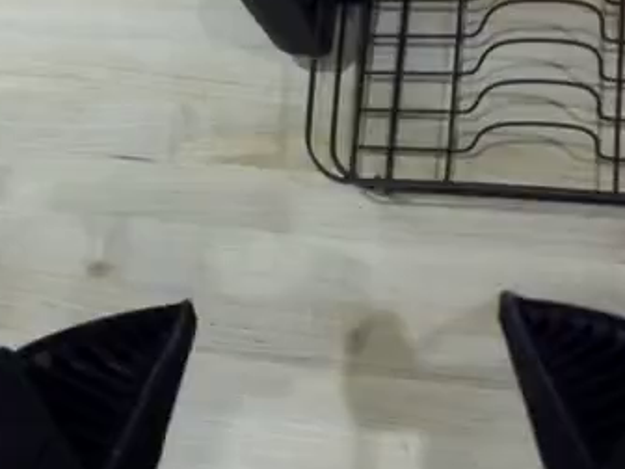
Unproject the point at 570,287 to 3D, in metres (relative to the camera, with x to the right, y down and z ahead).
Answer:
(0.173, 0.036, 0.449)

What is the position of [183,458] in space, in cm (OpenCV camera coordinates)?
(-9.0, 15.6, 47.2)

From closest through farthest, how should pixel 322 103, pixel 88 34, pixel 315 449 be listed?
pixel 315 449 → pixel 322 103 → pixel 88 34

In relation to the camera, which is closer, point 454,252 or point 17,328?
point 454,252

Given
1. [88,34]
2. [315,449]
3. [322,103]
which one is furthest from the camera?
[88,34]

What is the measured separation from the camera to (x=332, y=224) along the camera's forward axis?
0.48 m

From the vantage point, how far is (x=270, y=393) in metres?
0.47

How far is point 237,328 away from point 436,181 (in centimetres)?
17.2

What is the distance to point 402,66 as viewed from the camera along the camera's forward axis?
1.611 ft

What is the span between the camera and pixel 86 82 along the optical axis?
20.84 inches

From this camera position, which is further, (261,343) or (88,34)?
(88,34)

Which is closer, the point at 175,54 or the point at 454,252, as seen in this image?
the point at 454,252

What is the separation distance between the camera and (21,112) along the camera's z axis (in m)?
0.53

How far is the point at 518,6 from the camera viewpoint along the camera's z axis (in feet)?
1.60

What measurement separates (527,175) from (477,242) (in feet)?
0.19

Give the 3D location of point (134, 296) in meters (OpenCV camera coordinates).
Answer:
(-0.128, 0.045, 0.496)

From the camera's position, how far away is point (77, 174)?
0.52 metres

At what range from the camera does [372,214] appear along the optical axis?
0.48m

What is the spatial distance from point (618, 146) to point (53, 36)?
16.86 inches

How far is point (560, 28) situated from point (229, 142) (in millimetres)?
250

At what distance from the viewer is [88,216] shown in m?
0.51

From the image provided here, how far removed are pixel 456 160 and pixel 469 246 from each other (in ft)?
0.20

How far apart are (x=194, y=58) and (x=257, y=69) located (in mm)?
50
